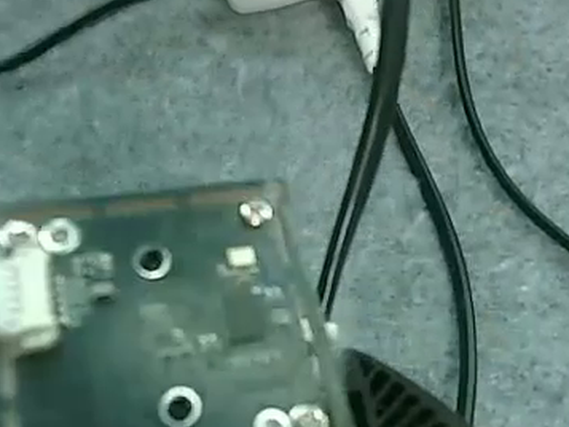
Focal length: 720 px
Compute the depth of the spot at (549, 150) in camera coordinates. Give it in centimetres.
20.4

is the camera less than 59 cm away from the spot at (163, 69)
yes

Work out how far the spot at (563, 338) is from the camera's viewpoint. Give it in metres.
0.183

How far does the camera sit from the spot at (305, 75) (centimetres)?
23.1

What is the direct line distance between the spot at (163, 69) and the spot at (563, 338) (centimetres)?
15.1

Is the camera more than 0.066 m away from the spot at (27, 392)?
yes

